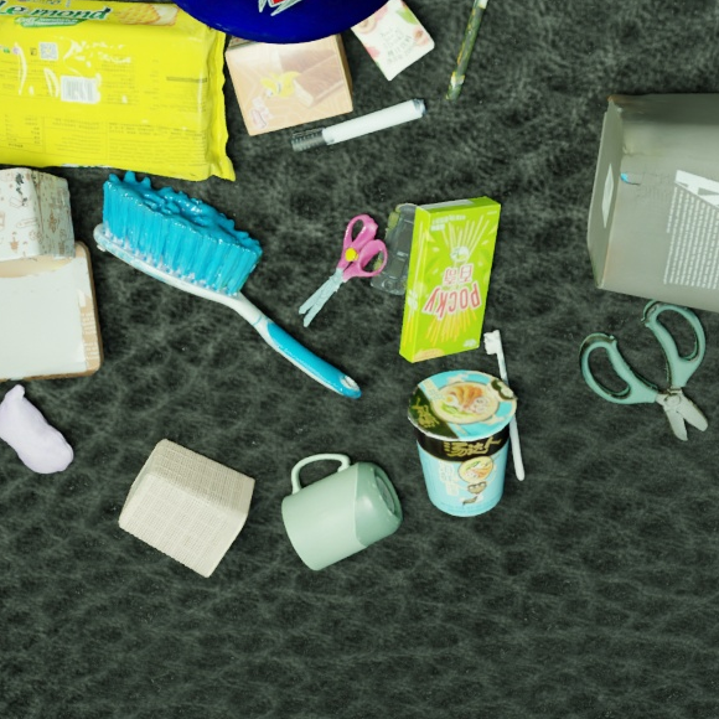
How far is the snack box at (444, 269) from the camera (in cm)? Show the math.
Edges: (458, 199), (438, 357)
True span across the line of sight ≈ 15.4 cm
Span in the image = √((458 − 438)² + (357 − 199)²) = 159 px
Focal length ≈ 1140 px
Distance = focal length × true span ÷ span in the image = 1140 × 15.4 ÷ 159 = 110.4 cm
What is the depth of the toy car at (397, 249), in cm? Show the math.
Edges: (401, 203), (388, 293)
True span across the line of sight ≈ 8.8 cm
Span in the image = √((401 − 388)² + (293 − 203)²) = 91 px
Distance = focal length × true span ÷ span in the image = 1140 × 8.8 ÷ 91 = 110.2 cm
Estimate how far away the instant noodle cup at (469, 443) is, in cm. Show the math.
Edges: (461, 370), (461, 517)
True span across the line of sight ≈ 15.0 cm
Span in the image = 517 − 370 = 147 px
Distance = focal length × true span ÷ span in the image = 1140 × 15.0 ÷ 147 = 116.3 cm
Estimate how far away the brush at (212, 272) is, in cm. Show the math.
Edges: (94, 230), (361, 393)
True span across the line of sight ≈ 30.5 cm
Span in the image = √((361 − 94)² + (393 − 230)²) = 313 px
Distance = focal length × true span ÷ span in the image = 1140 × 30.5 ÷ 313 = 111.1 cm
